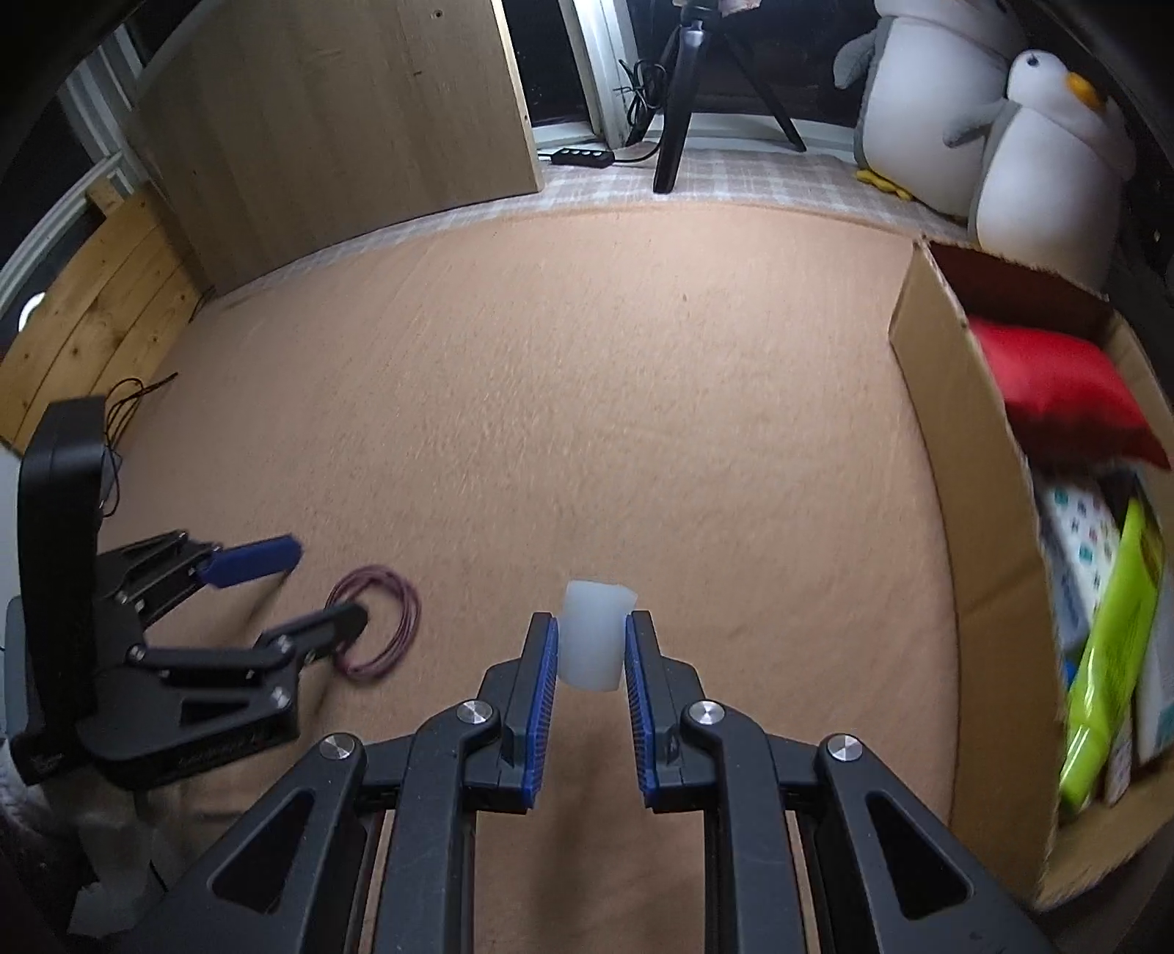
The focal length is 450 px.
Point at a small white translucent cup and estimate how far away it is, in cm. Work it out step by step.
Location: (591, 645)
Opposite edges: (580, 689), (602, 582)
Apparent size = √((602 - 580)² + (689 - 582)²) = 109 px
Physical size ≈ 3.1 cm
Depth = focal length · physical size / apparent size = 450 · 3.1 / 109 = 12.8 cm
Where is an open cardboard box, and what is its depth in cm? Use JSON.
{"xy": [946, 455], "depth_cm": 13.8}
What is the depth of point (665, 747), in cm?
6.9
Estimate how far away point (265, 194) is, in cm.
33.0
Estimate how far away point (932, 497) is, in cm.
15.0
